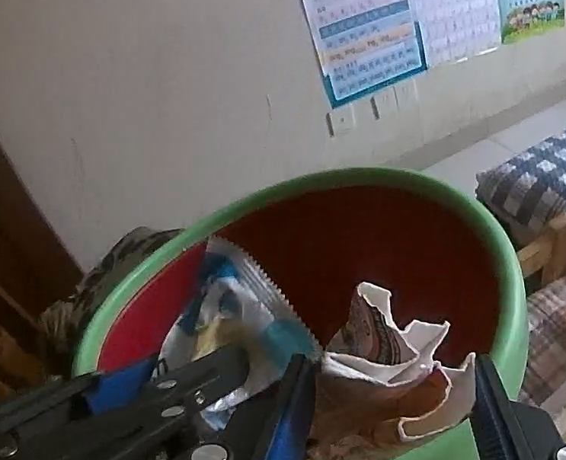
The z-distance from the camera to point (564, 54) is 1730 mm.
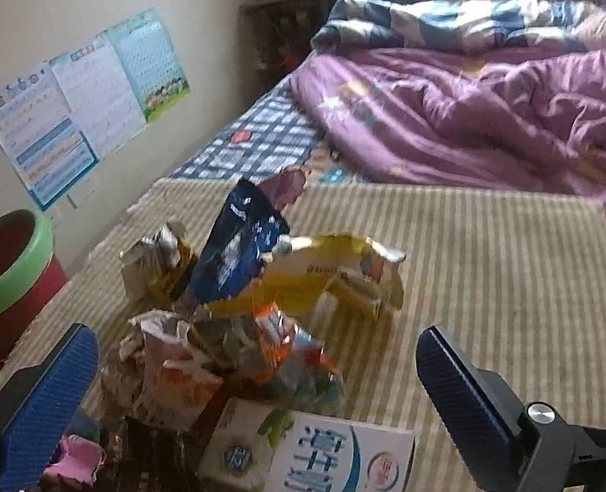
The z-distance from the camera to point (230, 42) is 2395 mm.
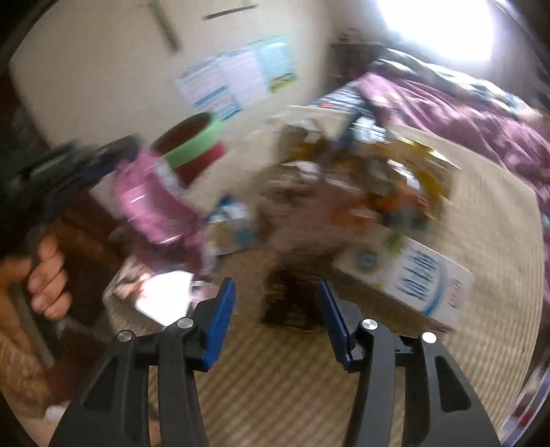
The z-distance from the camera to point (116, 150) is 130 mm.
